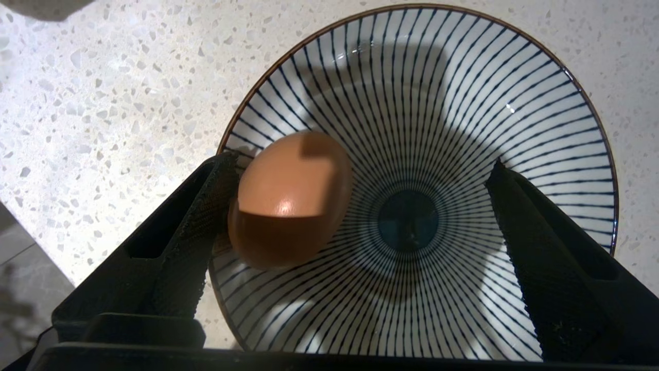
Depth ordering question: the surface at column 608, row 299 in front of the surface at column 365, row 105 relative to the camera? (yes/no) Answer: Yes
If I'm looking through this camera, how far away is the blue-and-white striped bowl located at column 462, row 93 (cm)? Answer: 16.1 centimetres
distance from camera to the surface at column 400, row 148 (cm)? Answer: 16.7 centimetres
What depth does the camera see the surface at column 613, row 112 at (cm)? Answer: 18.4 centimetres
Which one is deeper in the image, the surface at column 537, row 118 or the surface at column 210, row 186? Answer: The surface at column 537, row 118
